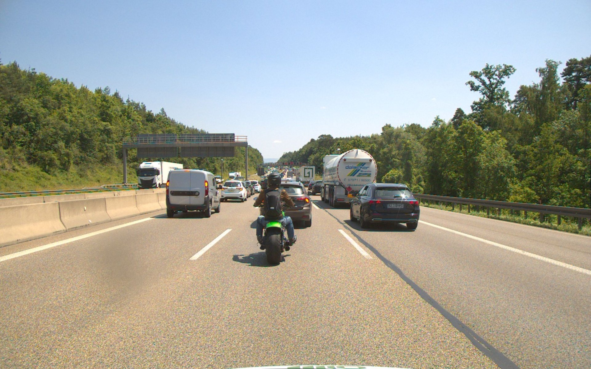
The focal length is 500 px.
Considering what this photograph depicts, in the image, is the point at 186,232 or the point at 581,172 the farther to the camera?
the point at 581,172

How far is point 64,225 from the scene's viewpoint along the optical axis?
46.0ft

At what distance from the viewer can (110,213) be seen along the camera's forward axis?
58.0 feet

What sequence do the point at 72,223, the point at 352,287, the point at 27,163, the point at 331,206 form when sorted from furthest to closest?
the point at 27,163, the point at 331,206, the point at 72,223, the point at 352,287

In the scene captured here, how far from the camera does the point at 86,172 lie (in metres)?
79.8

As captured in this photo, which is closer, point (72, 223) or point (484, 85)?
point (72, 223)

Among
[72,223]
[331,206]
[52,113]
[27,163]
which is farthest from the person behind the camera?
[52,113]

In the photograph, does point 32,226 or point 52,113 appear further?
point 52,113

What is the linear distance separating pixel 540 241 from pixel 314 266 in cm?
749

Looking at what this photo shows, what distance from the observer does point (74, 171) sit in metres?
78.3

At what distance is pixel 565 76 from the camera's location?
6902 cm

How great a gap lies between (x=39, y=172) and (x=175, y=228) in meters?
59.3

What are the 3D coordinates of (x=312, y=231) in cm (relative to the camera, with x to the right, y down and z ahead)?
(39, 147, 1527)

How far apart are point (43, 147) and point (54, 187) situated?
9.52 meters

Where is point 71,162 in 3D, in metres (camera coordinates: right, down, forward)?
(-34.80, -2.72, 75.52)

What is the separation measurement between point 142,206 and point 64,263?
12925 mm

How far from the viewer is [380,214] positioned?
15522 millimetres

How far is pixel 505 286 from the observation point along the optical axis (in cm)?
744

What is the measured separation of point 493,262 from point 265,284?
4.87 m

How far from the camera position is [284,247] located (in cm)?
908

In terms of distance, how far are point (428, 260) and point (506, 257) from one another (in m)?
1.87

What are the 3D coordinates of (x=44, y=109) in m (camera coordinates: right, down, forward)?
(-39.38, -10.56, 76.46)

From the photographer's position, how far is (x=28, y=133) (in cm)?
6968
